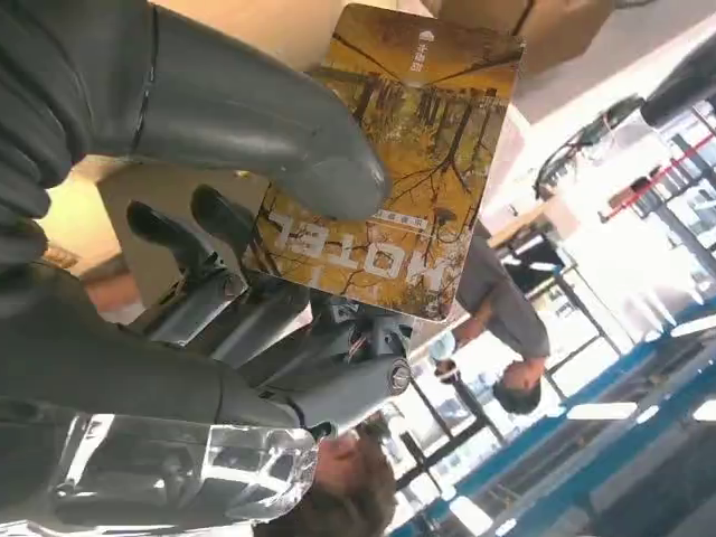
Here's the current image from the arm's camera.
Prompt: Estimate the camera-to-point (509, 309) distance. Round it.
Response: Approximately 2.22 metres.

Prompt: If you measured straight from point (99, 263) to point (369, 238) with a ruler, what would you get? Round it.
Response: About 0.72 metres, straight-line.

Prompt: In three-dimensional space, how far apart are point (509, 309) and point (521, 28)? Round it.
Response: That's roughly 1.78 metres.

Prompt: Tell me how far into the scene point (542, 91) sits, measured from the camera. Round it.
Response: Somewhere near 0.72 metres.

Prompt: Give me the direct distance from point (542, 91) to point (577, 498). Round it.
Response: approx 4.31 metres

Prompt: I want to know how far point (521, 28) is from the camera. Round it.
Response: The camera is 0.59 metres from point (521, 28).

